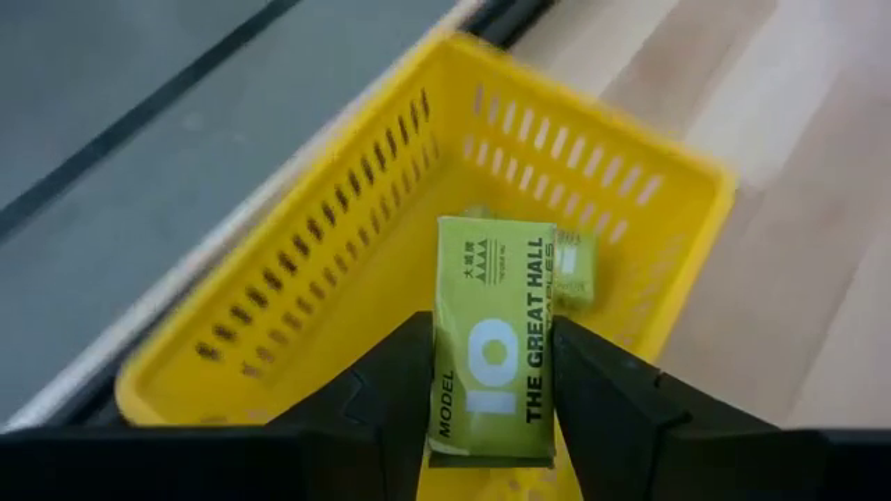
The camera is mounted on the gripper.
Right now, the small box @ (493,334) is 1.3 centimetres from the gripper tips.
